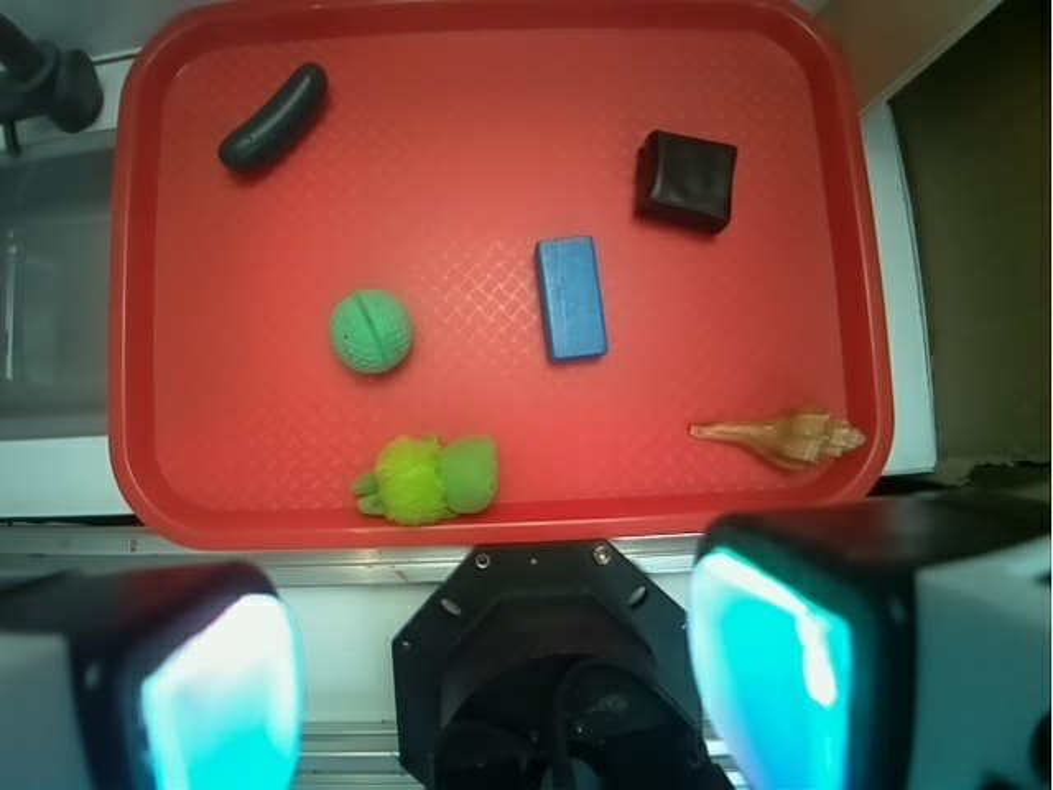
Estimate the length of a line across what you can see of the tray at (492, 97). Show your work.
True span ~ 40.3 cm
Edges: (112, 274), (879, 274)
Apparent span = 879 - 112 = 767 px
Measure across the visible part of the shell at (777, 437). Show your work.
True span ~ 2.7 cm
Edges: (774, 416), (782, 466)
Apparent span = sqrt((782 - 774)**2 + (466 - 416)**2) = 51 px
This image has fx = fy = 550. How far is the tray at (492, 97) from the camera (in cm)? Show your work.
Depth = focal length * true span / apparent span = 550 * 40.3 / 767 = 28.9 cm
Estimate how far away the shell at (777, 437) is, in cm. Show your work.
Depth = focal length * true span / apparent span = 550 * 2.7 / 51 = 29.1 cm
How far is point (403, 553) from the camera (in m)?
0.279
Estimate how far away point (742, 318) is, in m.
0.294
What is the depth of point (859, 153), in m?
0.281
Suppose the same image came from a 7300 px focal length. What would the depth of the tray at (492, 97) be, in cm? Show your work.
Depth = focal length * true span / apparent span = 7300 * 40.3 / 767 = 383.6 cm
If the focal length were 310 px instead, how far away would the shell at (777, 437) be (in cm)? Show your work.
Depth = focal length * true span / apparent span = 310 * 2.7 / 51 = 16.4 cm
